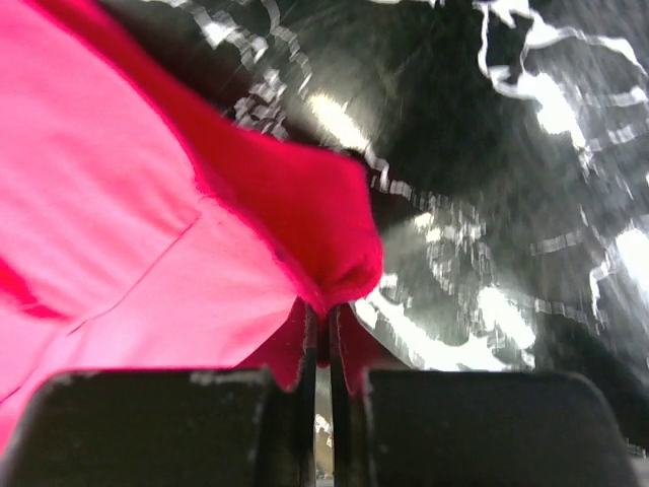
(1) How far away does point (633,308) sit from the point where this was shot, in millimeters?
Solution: Roughly 139 mm.
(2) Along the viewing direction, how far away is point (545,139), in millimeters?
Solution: It's about 111 mm away.
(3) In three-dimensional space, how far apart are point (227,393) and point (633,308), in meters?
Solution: Looks like 0.158 m.
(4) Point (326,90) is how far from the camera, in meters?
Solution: Looks like 0.120 m.
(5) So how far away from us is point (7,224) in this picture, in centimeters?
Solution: About 20.5 cm.
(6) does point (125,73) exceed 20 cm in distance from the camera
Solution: No
